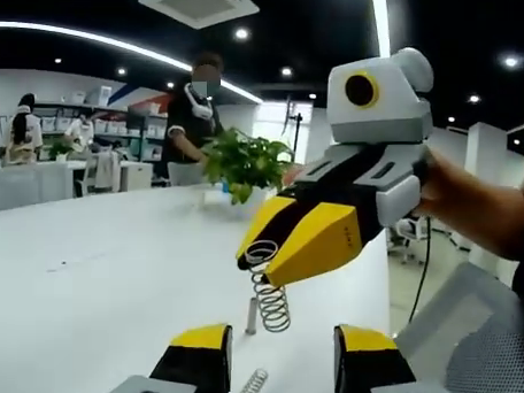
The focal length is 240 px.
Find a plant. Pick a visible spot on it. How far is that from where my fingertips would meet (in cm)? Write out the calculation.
Where the fingertips would meet: pixel (295, 326), depth ≈ 11.6 cm
Plant: pixel (243, 161), depth ≈ 79.7 cm
Forward = object depth − fingertip depth = 79.7 − 11.6 = 68.1 cm
Right of the fingertips ≈ -15.7 cm
Down from the fingertips ≈ -23.2 cm
Total distance = √(forward² + right² + down²) = √(68.1² + (-15.7)² + (-23.2)²) = 73.6 cm
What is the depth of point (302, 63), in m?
3.736
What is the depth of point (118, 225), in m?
0.591
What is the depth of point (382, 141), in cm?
16.5
